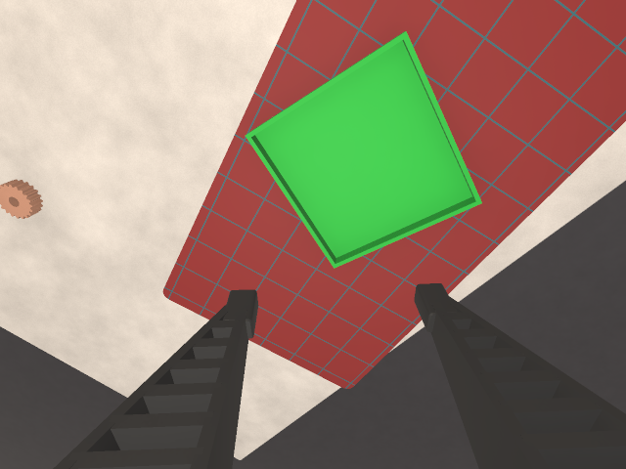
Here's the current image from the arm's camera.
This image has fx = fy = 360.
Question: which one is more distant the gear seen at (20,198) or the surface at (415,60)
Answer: the gear seen at (20,198)

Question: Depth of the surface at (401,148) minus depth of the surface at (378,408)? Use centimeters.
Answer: about -149.0 centimeters

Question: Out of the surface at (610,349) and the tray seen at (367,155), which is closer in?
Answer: the tray seen at (367,155)

